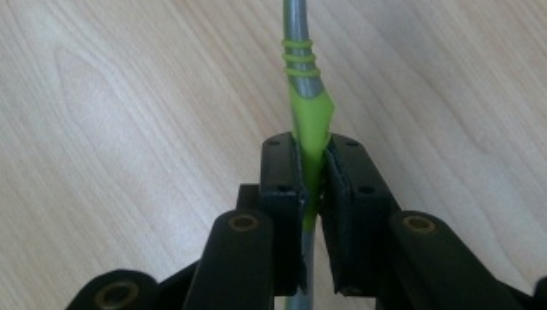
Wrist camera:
Distance (the spot at pixel 295,214, the spot at pixel 126,79) (centimeters): 12.1
the spot at pixel 383,132 depth (from camera) (centimeters): 16.3
estimated depth of the spot at pixel 54,250 (centimeters): 16.5
the spot at pixel 386,41 distance from viewpoint (centimeters): 16.3
sensor-to-spot at pixel 295,214 distance (centimeters): 7.9
